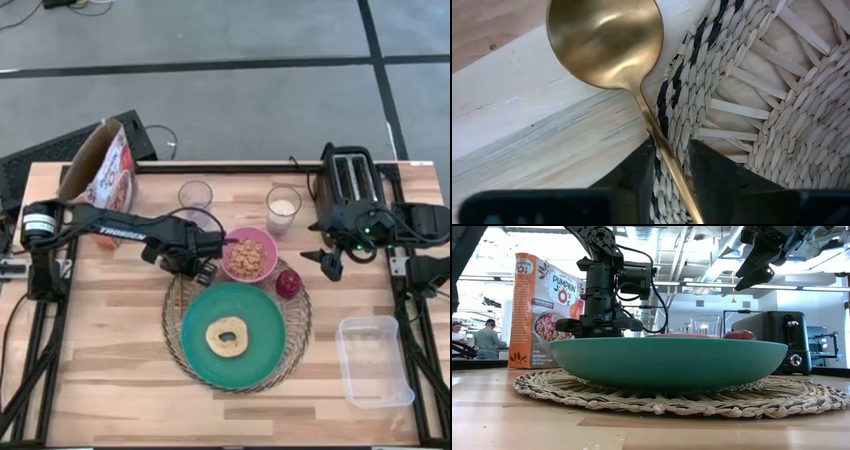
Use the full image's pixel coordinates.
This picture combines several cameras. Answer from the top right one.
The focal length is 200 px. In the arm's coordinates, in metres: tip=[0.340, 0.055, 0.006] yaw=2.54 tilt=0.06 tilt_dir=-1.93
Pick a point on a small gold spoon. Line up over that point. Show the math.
Small gold spoon: pixel (604, 40)
Spot straight below the gripper: (671, 149)
Gap right in the picture ≈ -0.033 m
Gap up in the picture ≈ 0.056 m
Picture right, in the arm's axes = (cos(yaw), sin(yaw)) = (cos(2.54), sin(2.54)) = (-0.824, 0.566)
Picture up, in the arm's axes = (-sin(yaw), cos(yaw)) = (-0.566, -0.824)
Move = gap right × picture right + gap up × picture up = -0.033 × (-0.824, 0.566) + 0.056 × (-0.566, -0.824) = (-0.005, -0.065) m
Target = tip + move = (0.340, 0.055) + (-0.005, -0.065) = (0.335, -0.010) m
Distance to move = √((-0.005)² + (-0.065)²) = 0.065 m
Already lined up (within 0.02 m)? 0.065 ≥ 0.02, so no
